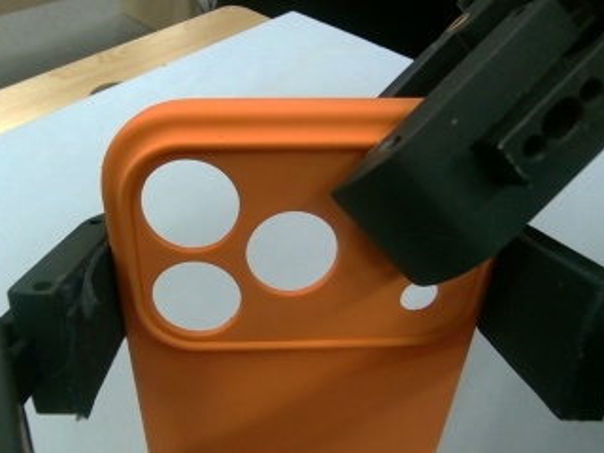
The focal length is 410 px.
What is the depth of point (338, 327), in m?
0.087
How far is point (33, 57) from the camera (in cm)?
177.1
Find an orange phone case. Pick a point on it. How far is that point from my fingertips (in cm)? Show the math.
Where the fingertips would meet: at (291, 233), depth ≈ 11.2 cm
Orange phone case: at (299, 312), depth ≈ 8.5 cm
Forward = object depth - fingertip depth = 8.5 - 11.2 = -2.7 cm
Right of the fingertips ≈ -0.1 cm
Down from the fingertips ≈ 1.6 cm
Distance = sqrt(forward^2 + right^2 + down^2) = sqrt((-2.7)^2 + (-0.1)^2 + 1.6^2) = 3.1 cm
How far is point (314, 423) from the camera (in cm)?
9.9
